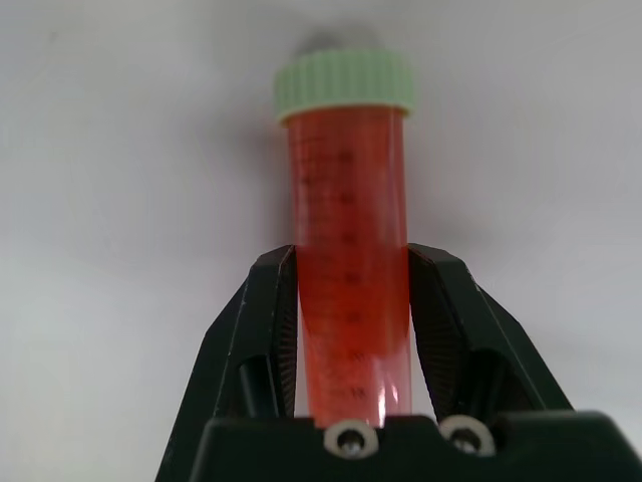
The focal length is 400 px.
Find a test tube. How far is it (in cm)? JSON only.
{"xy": [344, 100], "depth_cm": 8.2}
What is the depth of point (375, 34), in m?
0.102
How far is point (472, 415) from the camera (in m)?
0.069
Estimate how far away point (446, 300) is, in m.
0.072
